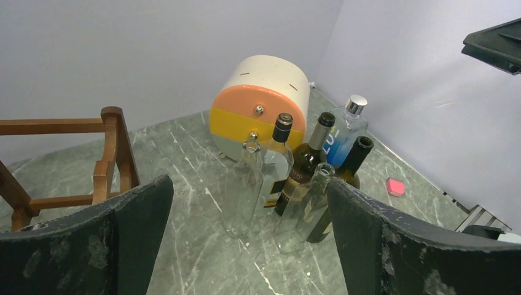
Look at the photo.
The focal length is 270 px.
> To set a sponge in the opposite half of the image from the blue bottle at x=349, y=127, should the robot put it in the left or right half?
Left
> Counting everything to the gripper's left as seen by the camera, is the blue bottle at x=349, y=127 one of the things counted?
No
